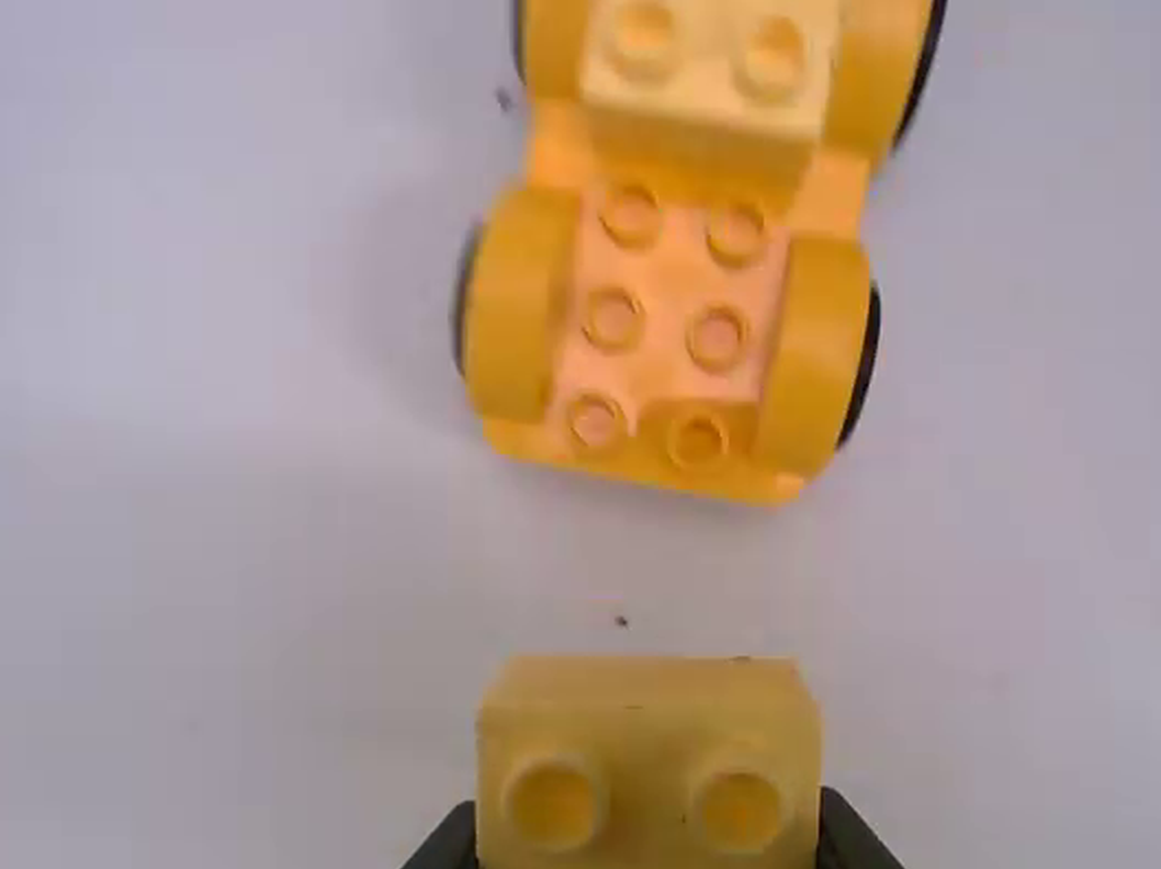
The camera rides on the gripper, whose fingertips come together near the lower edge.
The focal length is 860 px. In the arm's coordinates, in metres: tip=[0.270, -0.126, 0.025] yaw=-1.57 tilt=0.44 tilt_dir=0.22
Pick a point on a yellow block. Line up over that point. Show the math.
Yellow block: pixel (650, 843)
Where the gripper would land: (646, 843)
Error right in the picture ≈ 0.002 m
Error up in the picture ≈ 0.007 m
Picture right, in the arm's axes = (cos(yaw), sin(yaw)) = (cos(-1.57), sin(-1.57)) = (0.001, -1.000)
Picture up, in the arm's axes = (-sin(yaw), cos(yaw)) = (1.000, 0.001)
Move = error right · picture right + error up · picture up = 0.002 · (0.001, -1.000) + 0.007 · (1.000, 0.001) = (0.007, -0.002) m
Target = tip + move = (0.270, -0.126) + (0.007, -0.002) = (0.277, -0.128) m
Distance to move = √(0.007² + (-0.002)²) = 0.007 m
Already lined up (within 0.02 m)? 0.007 < 0.02, so yes
